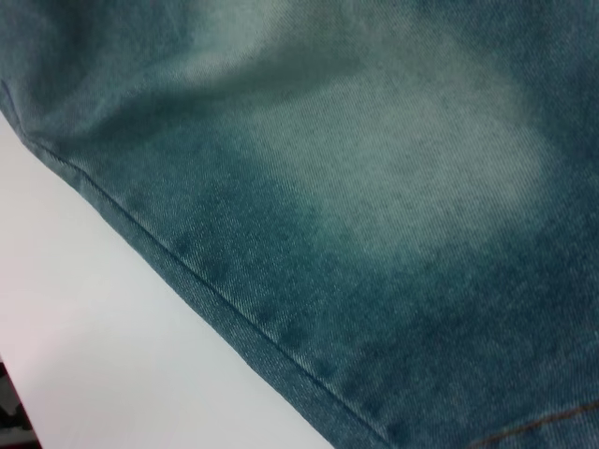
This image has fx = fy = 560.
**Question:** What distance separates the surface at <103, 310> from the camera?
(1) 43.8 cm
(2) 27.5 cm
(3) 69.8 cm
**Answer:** (2)

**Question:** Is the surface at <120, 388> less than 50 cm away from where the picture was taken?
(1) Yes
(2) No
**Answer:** (1)

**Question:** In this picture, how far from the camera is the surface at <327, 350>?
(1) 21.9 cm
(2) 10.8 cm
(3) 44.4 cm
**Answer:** (1)

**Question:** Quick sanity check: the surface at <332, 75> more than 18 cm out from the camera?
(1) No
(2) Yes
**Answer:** (2)

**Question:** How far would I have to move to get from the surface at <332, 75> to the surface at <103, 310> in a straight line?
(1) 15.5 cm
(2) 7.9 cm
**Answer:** (1)

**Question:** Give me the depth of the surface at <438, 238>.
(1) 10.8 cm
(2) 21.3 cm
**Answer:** (2)

